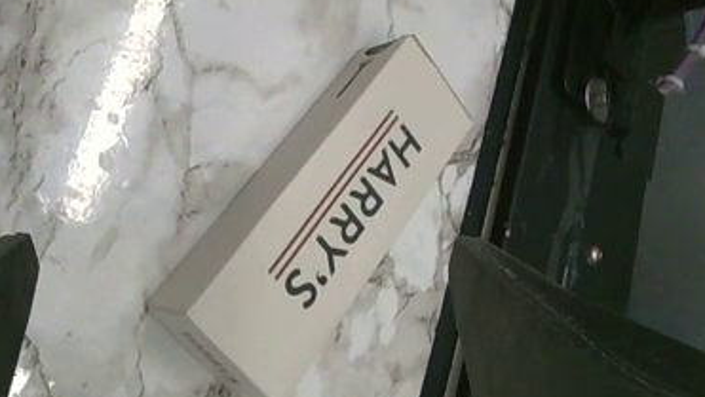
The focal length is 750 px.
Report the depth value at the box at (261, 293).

28 cm

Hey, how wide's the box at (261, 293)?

6 cm

